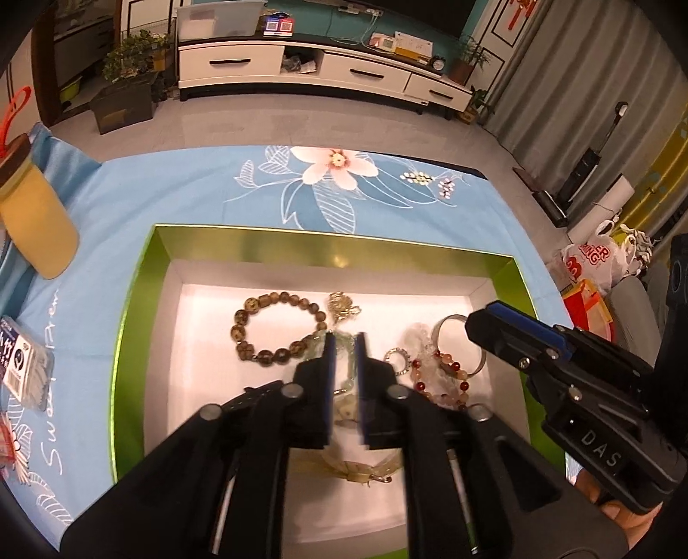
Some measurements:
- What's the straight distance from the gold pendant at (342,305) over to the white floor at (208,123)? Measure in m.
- About 1.32 m.
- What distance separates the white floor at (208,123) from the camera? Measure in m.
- About 1.03 m.
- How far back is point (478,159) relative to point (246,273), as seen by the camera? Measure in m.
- About 1.38 m.
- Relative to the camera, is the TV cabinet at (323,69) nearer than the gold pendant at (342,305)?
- No.
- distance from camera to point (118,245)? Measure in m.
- About 0.18 m.
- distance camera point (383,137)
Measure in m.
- About 1.31 m.
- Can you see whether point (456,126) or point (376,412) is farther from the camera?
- Point (456,126).
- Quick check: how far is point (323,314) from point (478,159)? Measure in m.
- About 1.86 m.
